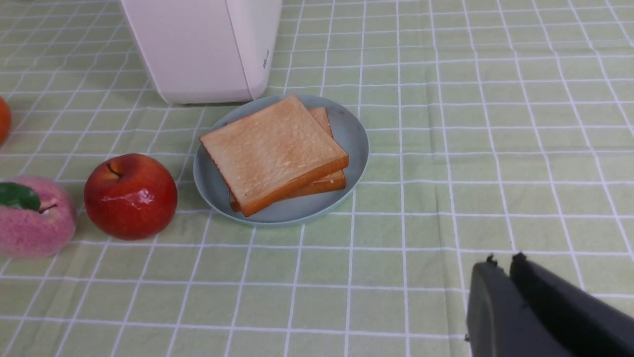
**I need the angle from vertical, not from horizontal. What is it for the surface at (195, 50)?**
3°

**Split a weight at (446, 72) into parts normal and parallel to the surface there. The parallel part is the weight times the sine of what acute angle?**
0°

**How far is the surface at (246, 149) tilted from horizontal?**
0°

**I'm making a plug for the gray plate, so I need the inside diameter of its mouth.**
0.179 meters

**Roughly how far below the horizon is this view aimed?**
49°

